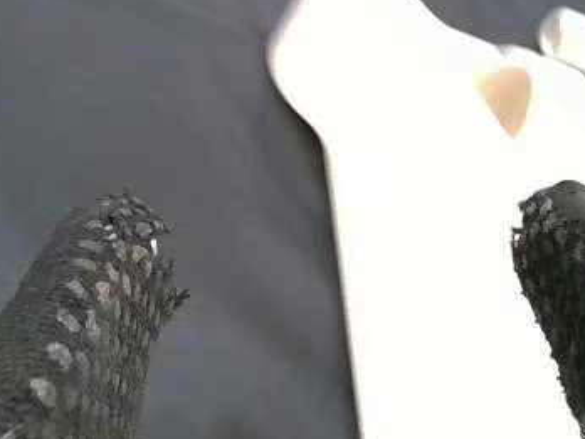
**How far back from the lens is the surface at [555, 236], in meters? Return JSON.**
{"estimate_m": 0.090}

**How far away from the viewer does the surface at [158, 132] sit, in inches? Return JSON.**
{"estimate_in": 7.5}

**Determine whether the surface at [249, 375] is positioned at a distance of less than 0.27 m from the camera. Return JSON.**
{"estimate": true}

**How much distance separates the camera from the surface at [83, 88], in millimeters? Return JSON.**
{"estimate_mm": 185}

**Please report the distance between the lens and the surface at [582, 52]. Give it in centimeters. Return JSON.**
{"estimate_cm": 30.0}

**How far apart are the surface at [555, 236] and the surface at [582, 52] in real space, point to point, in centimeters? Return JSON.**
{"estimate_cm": 24.3}

